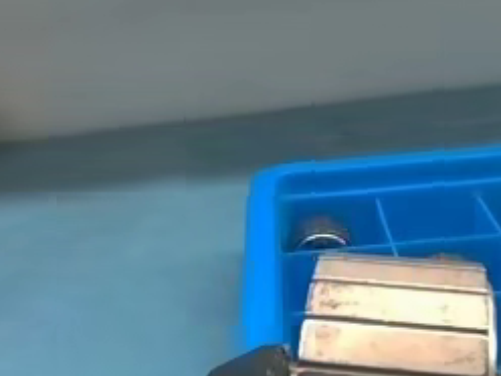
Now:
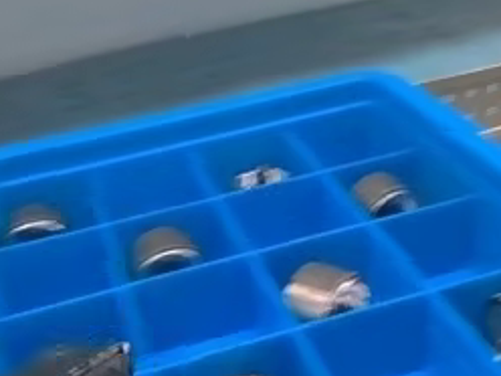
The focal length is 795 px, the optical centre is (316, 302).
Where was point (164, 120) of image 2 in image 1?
[455, 156]
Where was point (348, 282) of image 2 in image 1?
out of view
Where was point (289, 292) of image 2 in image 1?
out of view
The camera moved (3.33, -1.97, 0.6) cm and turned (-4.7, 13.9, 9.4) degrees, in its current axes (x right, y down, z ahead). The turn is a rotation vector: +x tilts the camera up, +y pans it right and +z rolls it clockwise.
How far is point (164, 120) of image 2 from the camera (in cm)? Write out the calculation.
In image 1: (455, 156)
Lens distortion: small
Corrected for the turn = (455, 156) rotated by (4.7, -13.9, -9.4) degrees = (231, 84)
Disparity in x = 231 - 164 = 67 px
Pixels from centre = 231 - 316 = -85 px
Depth = (focal length · move right - pixels from centre · move ahead) / disparity = (795 · 3.33 - (-85) · 0.6) / 67 = (2647.35 - (-51)) / 67 = 2698.35 / 67 = 40.3 cm
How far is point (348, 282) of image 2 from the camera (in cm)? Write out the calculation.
In image 1: out of view, so can't triangulate
Estimated depth ≈ 30.1 cm
